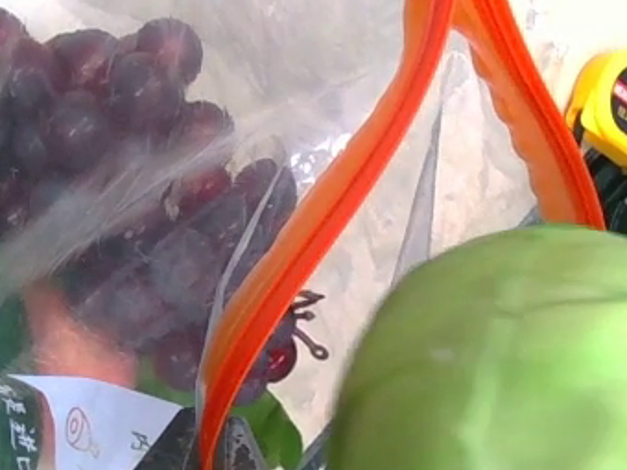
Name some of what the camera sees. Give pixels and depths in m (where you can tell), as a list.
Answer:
- grapes [70,126]: 0.206 m
- zipper [349,179]

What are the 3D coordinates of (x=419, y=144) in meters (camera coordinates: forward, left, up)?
(0.410, -0.052, 0.045)

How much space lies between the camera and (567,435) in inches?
3.42

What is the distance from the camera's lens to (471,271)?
0.358 feet

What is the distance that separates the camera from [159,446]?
0.119m

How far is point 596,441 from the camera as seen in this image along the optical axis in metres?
0.085

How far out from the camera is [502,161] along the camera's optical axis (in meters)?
0.447

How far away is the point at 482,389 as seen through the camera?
0.307 ft

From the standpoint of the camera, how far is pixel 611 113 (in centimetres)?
45.5

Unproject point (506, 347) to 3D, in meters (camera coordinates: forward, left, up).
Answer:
(0.096, -0.023, -0.014)

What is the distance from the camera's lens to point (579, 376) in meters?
0.089

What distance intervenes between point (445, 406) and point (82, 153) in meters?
0.140
